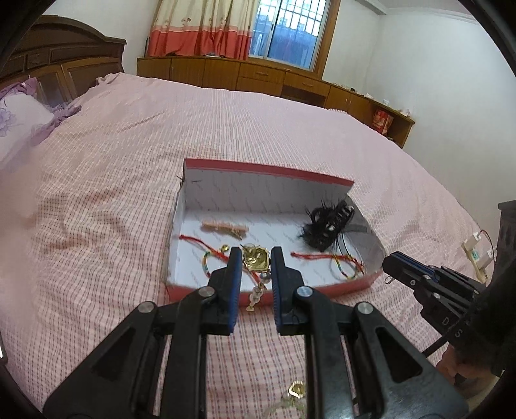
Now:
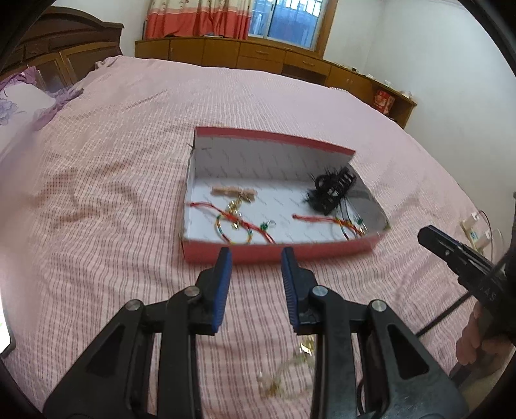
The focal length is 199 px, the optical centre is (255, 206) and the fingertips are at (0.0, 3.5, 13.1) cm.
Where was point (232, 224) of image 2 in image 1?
[221, 262]
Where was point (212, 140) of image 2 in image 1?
[202, 173]
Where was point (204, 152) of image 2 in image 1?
[194, 184]
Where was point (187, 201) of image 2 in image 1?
[175, 236]
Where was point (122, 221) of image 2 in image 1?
[109, 254]
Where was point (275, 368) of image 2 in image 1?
[261, 411]
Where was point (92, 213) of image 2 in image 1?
[81, 242]
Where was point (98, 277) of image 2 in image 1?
[85, 311]
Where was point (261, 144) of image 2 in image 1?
[254, 176]
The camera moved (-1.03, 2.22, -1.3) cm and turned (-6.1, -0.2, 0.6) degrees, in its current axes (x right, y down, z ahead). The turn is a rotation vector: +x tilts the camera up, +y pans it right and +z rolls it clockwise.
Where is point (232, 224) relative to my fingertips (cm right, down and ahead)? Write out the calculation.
In image 1: (221, 262)
Lens distortion: too large to triangulate
Depth ~ 25.4 cm
Right of the camera = (x - centre x) * depth / focal length = (232 - 255) * 25.4 / 199 = -2.9 cm
Down from the camera = (y - centre y) * depth / focal length = (224 - 206) * 25.4 / 199 = 2.3 cm
Offset = (right, down, depth) - fingertips = (-2.9, 2.3, 25.4) - (0.0, 3.5, 13.1) = (-2.9, -1.2, 12.3) cm
Between the fingers? no
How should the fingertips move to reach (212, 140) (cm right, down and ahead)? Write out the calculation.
In image 1: (202, 173)
Lens distortion: too large to triangulate
Depth ~ 27.2 cm
Right of the camera ~ -6.2 cm
Down from the camera ~ -9.5 cm
Offset = (right, down, depth) - fingertips = (-6.2, -9.5, 27.2) - (0.0, 3.5, 13.1) = (-6.2, -13.0, 14.1) cm
Between the fingers? no
